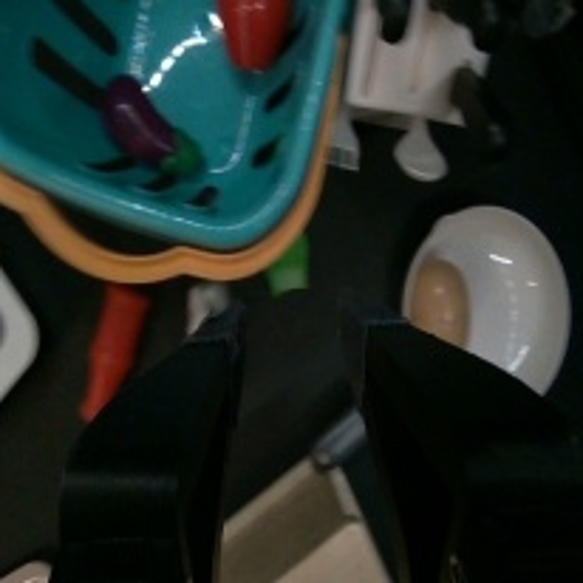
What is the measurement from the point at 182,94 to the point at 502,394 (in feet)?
0.953

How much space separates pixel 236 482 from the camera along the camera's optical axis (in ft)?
1.118

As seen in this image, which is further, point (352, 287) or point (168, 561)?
point (352, 287)

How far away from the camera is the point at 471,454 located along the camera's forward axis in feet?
0.241

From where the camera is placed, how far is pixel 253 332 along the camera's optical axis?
0.344 metres

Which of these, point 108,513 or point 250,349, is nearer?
point 108,513

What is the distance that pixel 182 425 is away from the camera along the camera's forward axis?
7.9 centimetres

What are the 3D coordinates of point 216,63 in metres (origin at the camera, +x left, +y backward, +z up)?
(0.055, -0.320, 0.126)

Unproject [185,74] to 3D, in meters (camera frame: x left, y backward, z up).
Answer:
(0.078, -0.319, 0.120)

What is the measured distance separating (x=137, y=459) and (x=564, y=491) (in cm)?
6.9

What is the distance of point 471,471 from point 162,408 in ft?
0.177

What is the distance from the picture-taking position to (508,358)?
0.357 metres

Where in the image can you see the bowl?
(485, 292)

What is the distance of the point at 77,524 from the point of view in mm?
69

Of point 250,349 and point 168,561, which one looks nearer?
point 168,561

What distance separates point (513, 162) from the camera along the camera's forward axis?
0.369 meters

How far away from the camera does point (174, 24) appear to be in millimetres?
317
